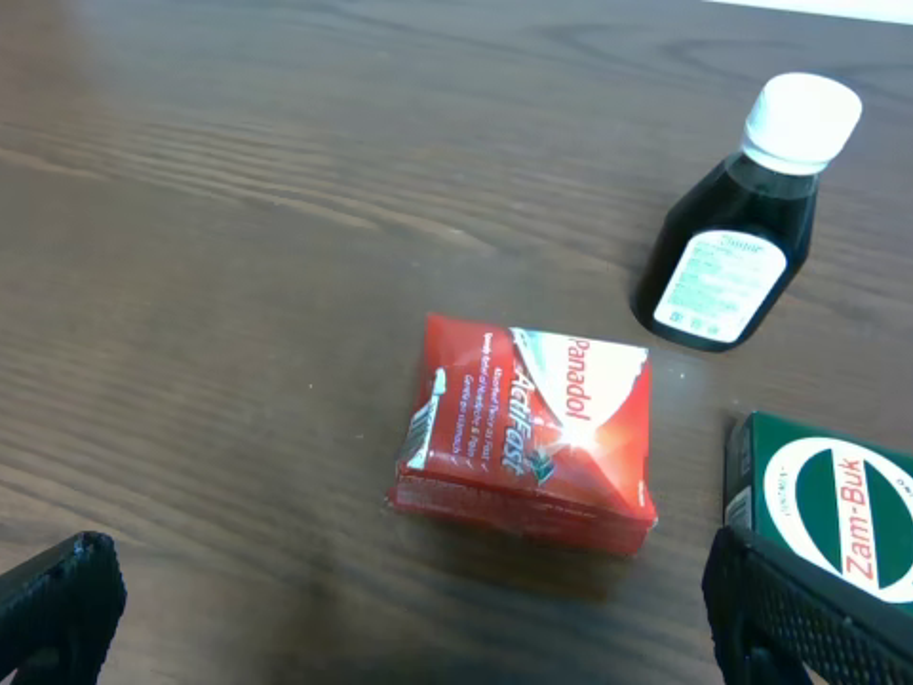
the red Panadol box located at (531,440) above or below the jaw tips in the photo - above
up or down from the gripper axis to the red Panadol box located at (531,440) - down
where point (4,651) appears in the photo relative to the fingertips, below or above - below
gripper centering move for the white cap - 130 millimeters right; 49 millimeters up
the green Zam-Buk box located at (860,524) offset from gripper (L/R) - 148 millimeters right
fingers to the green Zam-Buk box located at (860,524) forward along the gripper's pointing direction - 79 millimeters
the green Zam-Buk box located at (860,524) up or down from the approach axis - down
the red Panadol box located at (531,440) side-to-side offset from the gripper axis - 44 millimeters right
